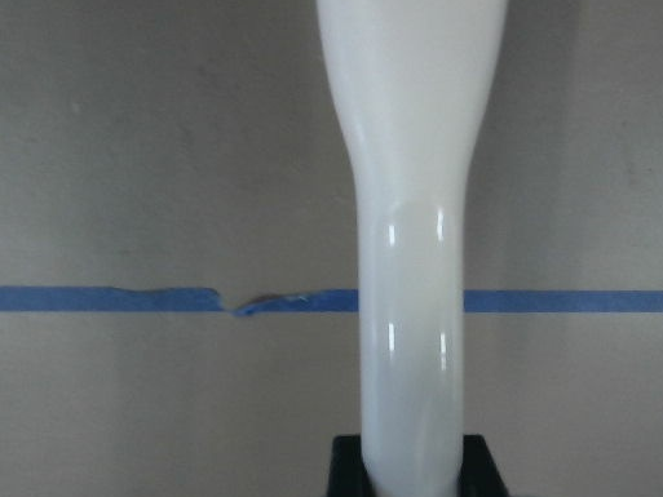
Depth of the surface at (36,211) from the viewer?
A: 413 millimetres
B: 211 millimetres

B

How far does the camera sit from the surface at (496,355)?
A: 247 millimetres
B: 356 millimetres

A

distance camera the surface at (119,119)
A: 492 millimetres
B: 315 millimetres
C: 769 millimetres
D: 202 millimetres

D

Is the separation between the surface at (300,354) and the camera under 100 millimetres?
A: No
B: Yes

A

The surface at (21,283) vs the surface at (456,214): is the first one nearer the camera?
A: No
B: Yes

A

